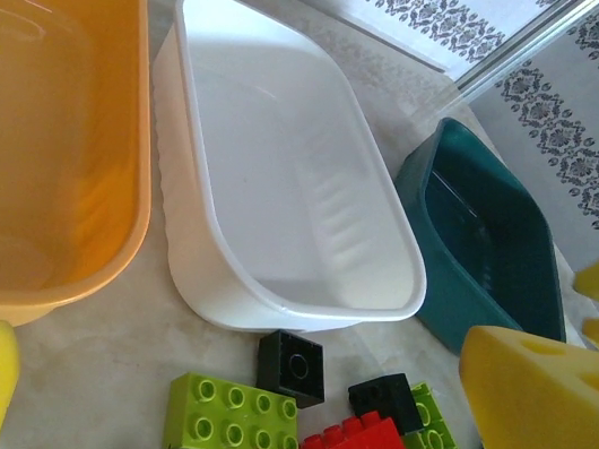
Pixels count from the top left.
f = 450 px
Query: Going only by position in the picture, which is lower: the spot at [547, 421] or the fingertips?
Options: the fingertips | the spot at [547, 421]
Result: the spot at [547, 421]
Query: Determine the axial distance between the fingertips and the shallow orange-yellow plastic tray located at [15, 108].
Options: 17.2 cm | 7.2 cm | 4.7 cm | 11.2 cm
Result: 17.2 cm
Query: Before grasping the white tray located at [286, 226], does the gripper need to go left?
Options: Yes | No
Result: No
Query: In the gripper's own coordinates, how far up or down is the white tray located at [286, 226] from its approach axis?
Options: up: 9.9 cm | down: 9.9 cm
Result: down: 9.9 cm
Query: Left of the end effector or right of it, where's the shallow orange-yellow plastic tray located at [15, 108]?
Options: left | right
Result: left
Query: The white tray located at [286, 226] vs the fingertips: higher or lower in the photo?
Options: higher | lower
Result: higher
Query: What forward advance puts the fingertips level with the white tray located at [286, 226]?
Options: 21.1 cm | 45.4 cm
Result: 21.1 cm
